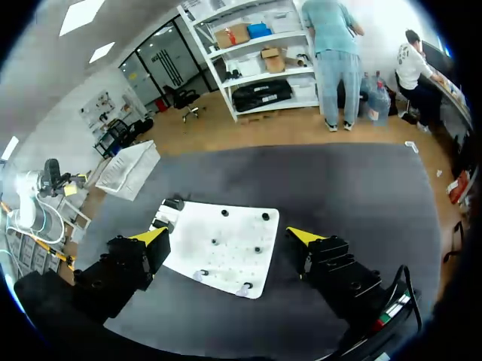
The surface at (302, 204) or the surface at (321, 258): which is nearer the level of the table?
the surface at (302, 204)
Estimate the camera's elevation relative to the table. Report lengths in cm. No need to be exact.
26 centimeters
